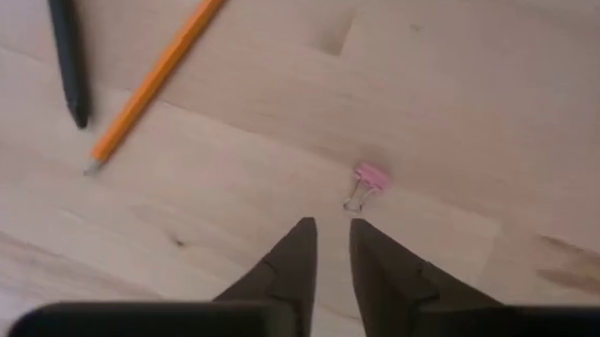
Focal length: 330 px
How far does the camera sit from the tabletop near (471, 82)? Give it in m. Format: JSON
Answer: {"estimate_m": 0.147}
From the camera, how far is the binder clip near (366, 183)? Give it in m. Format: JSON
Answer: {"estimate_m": 0.157}
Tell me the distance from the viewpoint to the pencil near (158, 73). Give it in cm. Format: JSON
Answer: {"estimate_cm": 16.3}
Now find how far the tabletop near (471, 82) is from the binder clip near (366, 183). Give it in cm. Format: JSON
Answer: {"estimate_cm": 6.4}
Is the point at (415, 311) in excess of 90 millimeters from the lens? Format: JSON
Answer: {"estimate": false}
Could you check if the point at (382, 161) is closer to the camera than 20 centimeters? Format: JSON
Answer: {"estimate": true}
